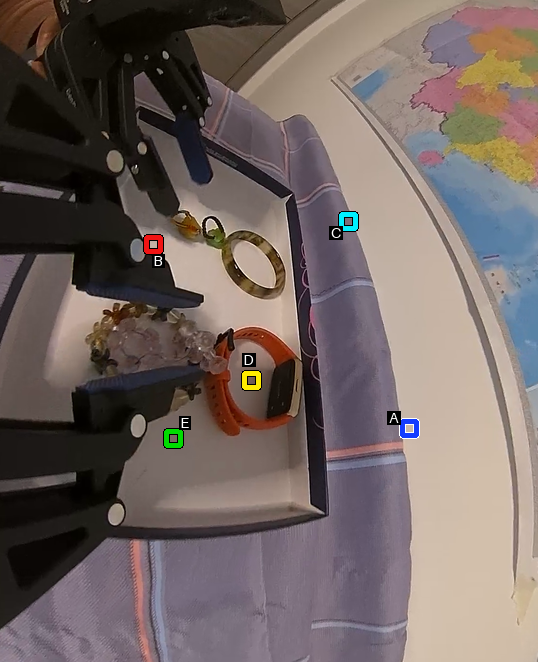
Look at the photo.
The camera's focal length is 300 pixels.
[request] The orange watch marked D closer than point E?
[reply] no
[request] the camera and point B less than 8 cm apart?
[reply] no
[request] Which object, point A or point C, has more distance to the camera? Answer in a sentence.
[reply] As for point A and point C, the farther away is point C.
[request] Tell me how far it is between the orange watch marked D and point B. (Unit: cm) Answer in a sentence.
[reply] As the crow flies, the orange watch marked D to point B is 11.6 cm.
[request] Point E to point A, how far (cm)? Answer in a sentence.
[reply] Measured point to point, point E and point A are 19.3 cm apart.
